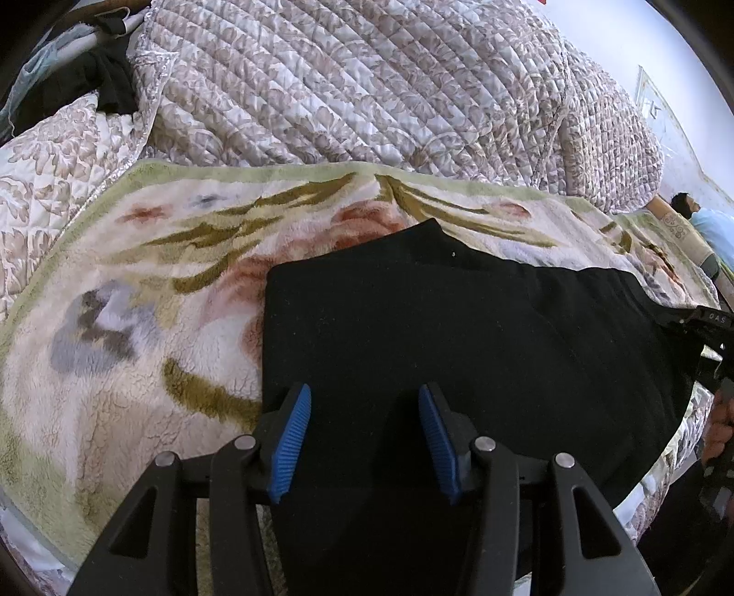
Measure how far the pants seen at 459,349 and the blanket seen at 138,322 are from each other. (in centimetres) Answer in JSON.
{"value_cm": 19.6}
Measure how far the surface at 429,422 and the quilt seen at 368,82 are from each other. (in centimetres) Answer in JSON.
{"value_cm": 48.9}
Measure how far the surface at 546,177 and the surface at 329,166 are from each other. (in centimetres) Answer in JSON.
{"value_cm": 49.3}
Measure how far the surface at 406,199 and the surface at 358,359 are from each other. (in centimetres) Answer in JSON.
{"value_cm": 24.8}
